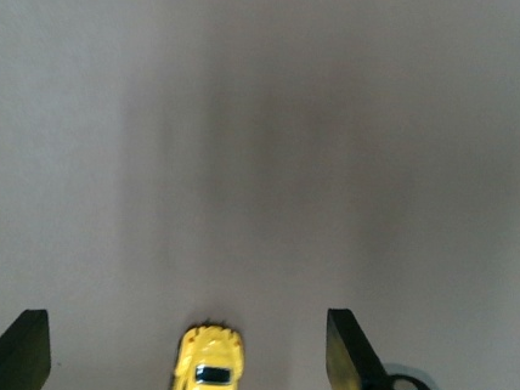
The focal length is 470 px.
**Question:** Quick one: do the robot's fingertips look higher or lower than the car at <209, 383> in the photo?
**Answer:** In the photo, the robot's fingertips appear higher than the car at <209, 383>.

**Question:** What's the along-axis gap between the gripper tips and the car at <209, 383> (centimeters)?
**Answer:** Looking down the gripper's axis, the fingertips are behind the car at <209, 383> by 13.0cm.

